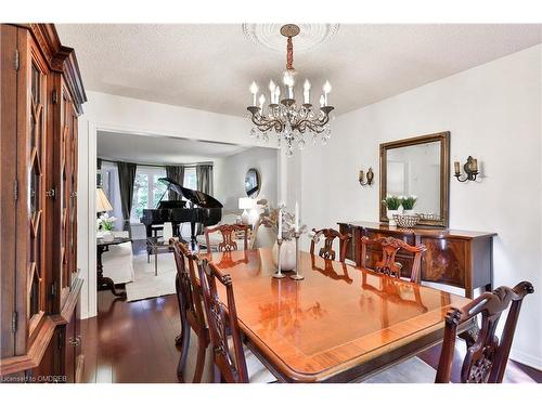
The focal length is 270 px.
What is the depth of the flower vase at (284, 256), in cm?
190.6
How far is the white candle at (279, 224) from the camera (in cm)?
179.3
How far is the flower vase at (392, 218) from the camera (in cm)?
293.0
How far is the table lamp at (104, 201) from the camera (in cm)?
359.9
